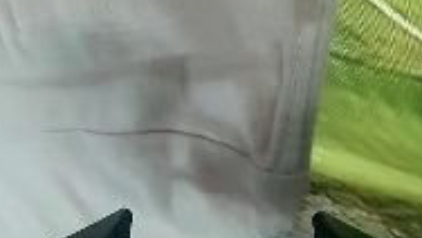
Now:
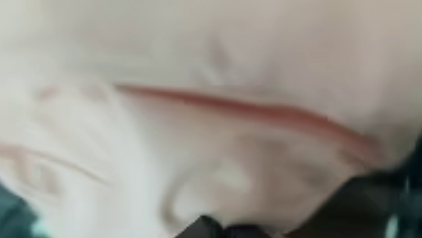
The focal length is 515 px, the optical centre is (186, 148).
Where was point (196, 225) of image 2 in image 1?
on the gripper
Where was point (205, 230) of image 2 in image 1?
on the gripper
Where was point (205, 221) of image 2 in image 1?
on the gripper
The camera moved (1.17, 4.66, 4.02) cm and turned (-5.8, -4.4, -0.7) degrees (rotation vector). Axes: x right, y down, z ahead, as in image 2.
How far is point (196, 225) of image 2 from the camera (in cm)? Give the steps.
Match in image 1: it moves with the camera, so can't triangulate
Depth by eye ≈ 14.8 cm
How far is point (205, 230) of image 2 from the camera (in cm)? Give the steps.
Match in image 1: it moves with the camera, so can't triangulate
Depth by eye ≈ 14.4 cm
